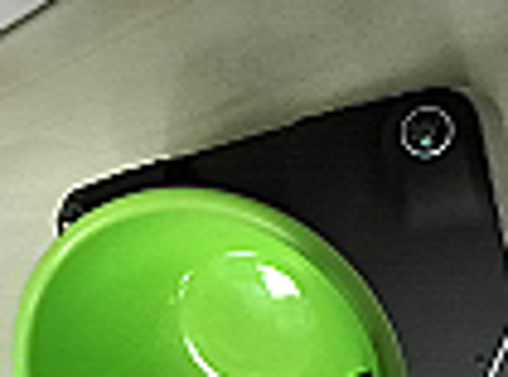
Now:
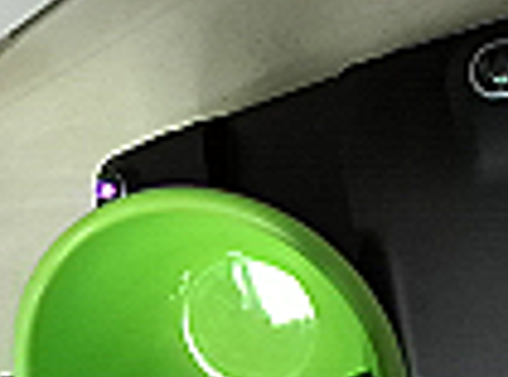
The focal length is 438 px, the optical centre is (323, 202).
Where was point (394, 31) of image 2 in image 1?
[352, 78]
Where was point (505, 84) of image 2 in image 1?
[429, 146]
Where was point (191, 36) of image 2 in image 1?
[163, 65]
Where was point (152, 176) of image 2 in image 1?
hidden
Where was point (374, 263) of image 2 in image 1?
hidden
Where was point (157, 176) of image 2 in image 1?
hidden
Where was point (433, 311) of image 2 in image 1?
hidden
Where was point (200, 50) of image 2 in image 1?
[171, 80]
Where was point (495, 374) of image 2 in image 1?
out of view
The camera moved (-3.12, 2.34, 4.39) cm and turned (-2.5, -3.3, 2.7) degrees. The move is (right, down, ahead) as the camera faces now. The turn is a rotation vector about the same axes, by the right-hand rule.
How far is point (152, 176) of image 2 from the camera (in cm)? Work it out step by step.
In image 1: hidden, so can't triangulate
Depth ~ 62.9 cm
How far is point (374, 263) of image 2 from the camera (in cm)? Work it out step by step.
In image 1: hidden, so can't triangulate
Depth ~ 44.5 cm
